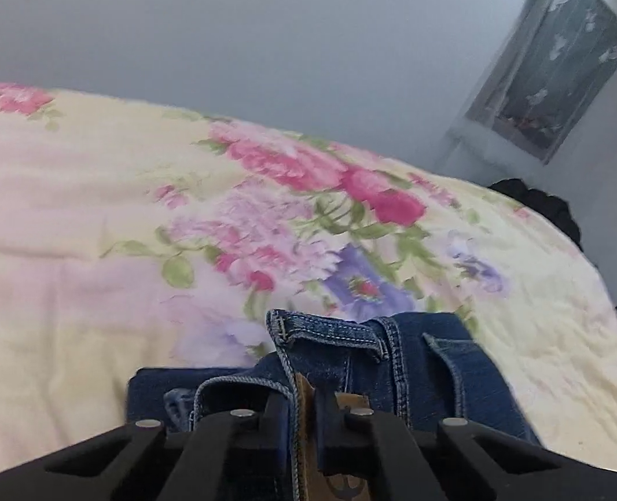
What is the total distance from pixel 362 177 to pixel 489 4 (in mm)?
1712

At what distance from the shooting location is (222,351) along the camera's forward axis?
0.277 meters

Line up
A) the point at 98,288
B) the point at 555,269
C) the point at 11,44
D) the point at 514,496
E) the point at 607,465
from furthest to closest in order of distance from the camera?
the point at 11,44 > the point at 555,269 > the point at 607,465 > the point at 98,288 > the point at 514,496

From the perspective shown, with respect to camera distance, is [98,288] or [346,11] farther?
[346,11]

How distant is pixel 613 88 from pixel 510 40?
99.1 centimetres

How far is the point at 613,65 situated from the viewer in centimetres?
200.0

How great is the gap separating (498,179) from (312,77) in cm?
132.4

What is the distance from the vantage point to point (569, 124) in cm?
224.9

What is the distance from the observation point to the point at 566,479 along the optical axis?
59 mm

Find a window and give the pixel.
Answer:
(551,60)

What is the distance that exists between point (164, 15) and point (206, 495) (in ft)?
5.373

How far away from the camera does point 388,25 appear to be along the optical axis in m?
1.613

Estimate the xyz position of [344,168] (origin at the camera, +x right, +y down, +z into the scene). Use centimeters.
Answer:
(4.5, -10.3, 53.8)

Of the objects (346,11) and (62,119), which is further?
(346,11)

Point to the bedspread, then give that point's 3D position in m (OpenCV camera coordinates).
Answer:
(13, 251), at (-0.206, -0.004, 0.253)

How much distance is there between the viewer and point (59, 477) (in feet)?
0.198

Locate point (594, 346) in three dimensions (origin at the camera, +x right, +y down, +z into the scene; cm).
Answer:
(43.6, 13.5, 54.3)

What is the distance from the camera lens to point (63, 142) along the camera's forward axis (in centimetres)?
37.0

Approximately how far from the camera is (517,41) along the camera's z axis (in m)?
1.804
